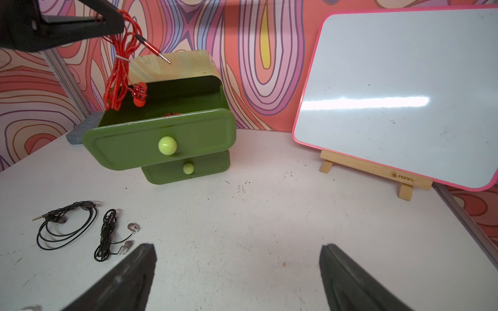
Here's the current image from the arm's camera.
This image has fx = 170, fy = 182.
- Euclidean distance to the green top drawer near column 122, row 145 from fingertips: 226 mm
